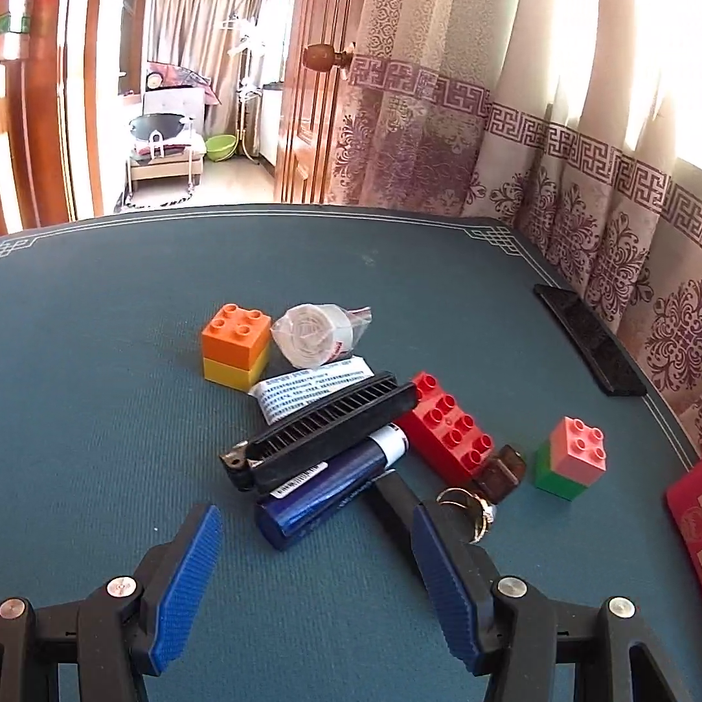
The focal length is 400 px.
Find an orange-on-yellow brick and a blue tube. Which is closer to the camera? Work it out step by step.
Orange-on-yellow brick: pixel (236, 344), depth ≈ 21.9 cm
Blue tube: pixel (329, 488), depth ≈ 18.0 cm
Depths: 18.0 < 21.9
Closer to the camera: blue tube
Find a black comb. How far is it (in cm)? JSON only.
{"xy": [319, 436], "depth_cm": 18.1}
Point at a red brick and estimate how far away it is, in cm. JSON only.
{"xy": [443, 425], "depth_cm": 21.5}
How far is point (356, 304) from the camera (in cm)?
32.4
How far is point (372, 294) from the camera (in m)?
0.34
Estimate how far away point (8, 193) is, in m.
0.78
